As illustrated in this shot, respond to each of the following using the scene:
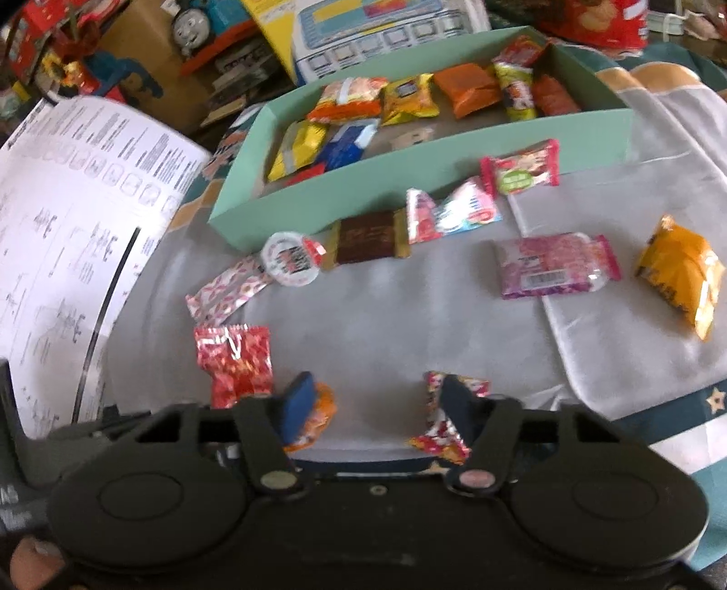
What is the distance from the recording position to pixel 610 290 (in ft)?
0.592

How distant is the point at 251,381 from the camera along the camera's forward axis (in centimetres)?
22.8

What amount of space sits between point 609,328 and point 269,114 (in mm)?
474

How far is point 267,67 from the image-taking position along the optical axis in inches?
21.37

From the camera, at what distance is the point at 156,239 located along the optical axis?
1.518 feet

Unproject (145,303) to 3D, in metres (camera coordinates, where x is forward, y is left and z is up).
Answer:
(0.372, 0.309, -0.005)

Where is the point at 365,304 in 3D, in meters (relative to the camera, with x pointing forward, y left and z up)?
(0.245, 0.009, -0.004)

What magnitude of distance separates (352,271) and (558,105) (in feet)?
0.846

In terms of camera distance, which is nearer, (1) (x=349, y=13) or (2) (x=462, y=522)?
(2) (x=462, y=522)

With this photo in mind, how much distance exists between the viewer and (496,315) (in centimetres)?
20.5

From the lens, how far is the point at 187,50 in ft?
1.606

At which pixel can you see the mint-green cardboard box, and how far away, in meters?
(409,168), 0.243 meters

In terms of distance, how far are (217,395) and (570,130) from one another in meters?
0.321

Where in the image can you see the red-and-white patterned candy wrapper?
[448, 422]

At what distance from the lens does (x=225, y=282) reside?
1.004ft

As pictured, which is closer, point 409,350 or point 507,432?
point 507,432

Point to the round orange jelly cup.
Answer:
(318, 411)

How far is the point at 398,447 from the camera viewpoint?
0.186m

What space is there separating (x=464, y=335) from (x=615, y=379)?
100 millimetres

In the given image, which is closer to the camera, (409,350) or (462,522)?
(462,522)
